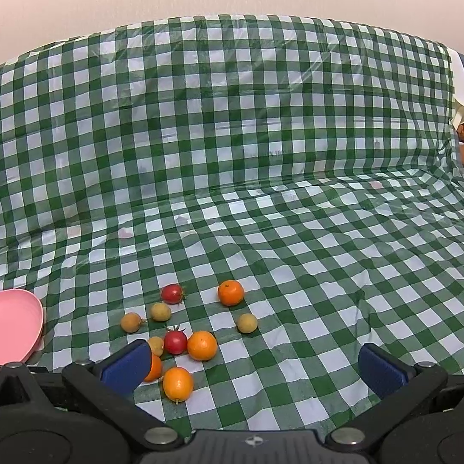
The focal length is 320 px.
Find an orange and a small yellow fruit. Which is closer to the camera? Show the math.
Orange: at (203, 348), depth ≈ 38.2 cm
Small yellow fruit: at (246, 323), depth ≈ 42.2 cm
Compare the depths: 38.2 < 42.2
Closer to the camera: orange
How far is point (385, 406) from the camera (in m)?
0.07
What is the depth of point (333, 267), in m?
0.53
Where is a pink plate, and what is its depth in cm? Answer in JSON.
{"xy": [0, 330], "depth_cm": 41.1}
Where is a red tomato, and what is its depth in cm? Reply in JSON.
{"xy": [172, 292], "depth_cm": 46.9}
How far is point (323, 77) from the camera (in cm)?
67.1
